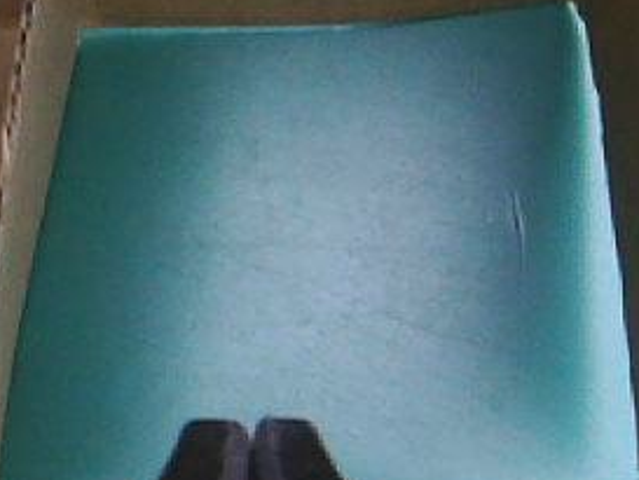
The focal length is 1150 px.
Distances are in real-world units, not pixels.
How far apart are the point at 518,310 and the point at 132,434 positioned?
0.257ft

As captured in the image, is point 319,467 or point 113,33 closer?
point 319,467

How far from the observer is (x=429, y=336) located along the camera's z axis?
22.7cm

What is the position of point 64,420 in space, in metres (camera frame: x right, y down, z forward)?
(-0.049, 0.035, 0.222)

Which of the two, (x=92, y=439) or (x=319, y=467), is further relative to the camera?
(x=92, y=439)

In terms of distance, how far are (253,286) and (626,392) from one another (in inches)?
2.89

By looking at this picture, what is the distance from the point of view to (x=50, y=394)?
0.732 feet

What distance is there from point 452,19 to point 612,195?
0.049 metres

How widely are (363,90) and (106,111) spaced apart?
5.3cm

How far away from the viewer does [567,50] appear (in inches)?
9.50

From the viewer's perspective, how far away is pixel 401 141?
0.775 feet

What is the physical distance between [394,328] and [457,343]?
0.012 meters

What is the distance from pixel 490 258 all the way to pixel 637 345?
31 millimetres

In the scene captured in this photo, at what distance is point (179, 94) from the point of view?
0.238 m

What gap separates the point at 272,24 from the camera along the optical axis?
242 mm

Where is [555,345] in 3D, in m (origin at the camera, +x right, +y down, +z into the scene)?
(0.045, 0.020, 0.227)

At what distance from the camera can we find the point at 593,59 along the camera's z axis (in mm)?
235

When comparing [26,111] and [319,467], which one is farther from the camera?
[26,111]

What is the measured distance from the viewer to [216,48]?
0.240 meters

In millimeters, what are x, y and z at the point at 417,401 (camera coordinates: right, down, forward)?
(19, 31, 225)

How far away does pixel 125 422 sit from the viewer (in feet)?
0.729
